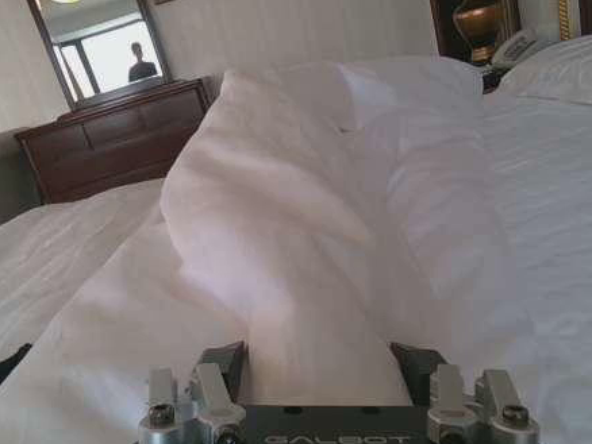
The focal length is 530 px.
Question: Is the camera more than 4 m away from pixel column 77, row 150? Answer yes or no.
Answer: No.

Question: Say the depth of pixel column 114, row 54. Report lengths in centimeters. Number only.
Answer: 340.4

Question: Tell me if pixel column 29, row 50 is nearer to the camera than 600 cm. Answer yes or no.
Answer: Yes.

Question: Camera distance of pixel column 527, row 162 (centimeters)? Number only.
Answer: 102.9

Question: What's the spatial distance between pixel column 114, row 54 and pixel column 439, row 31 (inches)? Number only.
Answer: 82.0

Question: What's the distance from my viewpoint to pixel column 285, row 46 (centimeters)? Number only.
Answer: 349.0

